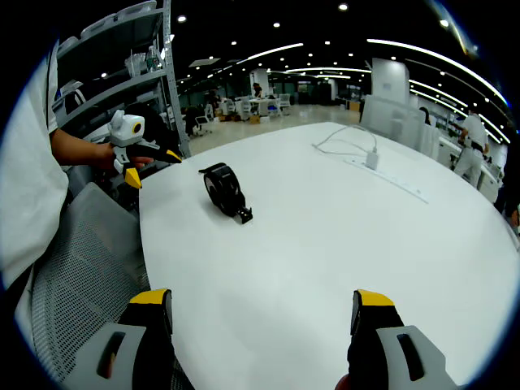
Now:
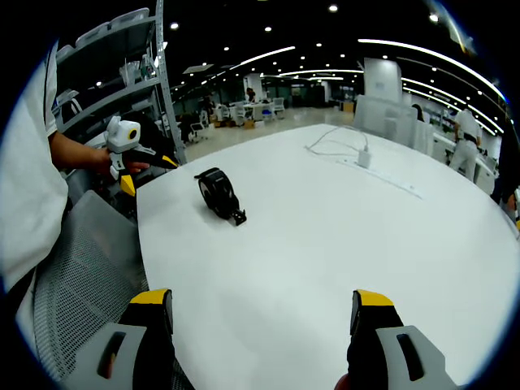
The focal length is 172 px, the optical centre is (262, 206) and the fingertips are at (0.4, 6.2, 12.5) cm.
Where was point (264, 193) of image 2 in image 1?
[271, 191]
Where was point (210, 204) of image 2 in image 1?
[215, 200]
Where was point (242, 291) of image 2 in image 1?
[245, 291]
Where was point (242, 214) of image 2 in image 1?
[248, 211]
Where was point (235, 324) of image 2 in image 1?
[237, 326]
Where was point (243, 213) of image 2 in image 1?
[249, 211]
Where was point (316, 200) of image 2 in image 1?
[323, 200]
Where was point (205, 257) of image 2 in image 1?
[209, 255]
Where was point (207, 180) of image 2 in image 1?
[213, 176]
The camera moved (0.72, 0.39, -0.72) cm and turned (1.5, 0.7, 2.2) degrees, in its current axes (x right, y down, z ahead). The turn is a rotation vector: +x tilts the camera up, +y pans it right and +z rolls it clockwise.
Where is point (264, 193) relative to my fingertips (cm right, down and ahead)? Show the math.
In image 1: (271, 191)
Lens distortion: small
Corrected for the turn = (271, 191) rotated by (-1.5, -0.7, -2.2) degrees = (268, 195)
Disparity in x = 268 - 264 = 4 px, too small to triangulate
Depth by eye: about 37.5 cm
Right of the camera = (x - centre x) * depth / focal length = (264 - 262) * 37.5 / 172 = 0.4 cm
Down from the camera = (y - centre y) * depth / focal length = (193 - 206) * 37.5 / 172 = -2.8 cm
From the fingertips = (right, down, depth) - fingertips = (0.4, -2.8, 37.5) - (0.4, 6.2, 12.5) = (0.0, -9.0, 25.0) cm
If I closed now, would that point be between the fingertips? no
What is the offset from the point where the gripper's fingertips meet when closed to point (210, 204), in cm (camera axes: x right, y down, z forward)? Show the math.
In image 1: (215, 200)
Lens distortion: small
Corrected for the turn = (215, 200) rotated by (-1.5, -0.7, -2.2) degrees = (213, 206)
Disparity in x = 213 - 210 = 3 px, too small to triangulate
Depth by eye: about 34.0 cm
Right of the camera: about -10.6 cm
Down from the camera: about -0.4 cm
From the fingertips = (right, down, depth) - fingertips = (-10.6, -0.4, 34.0) - (0.4, 6.2, 12.5) = (-11.0, -6.6, 21.5) cm
If I closed now, would that point be between the fingertips? no
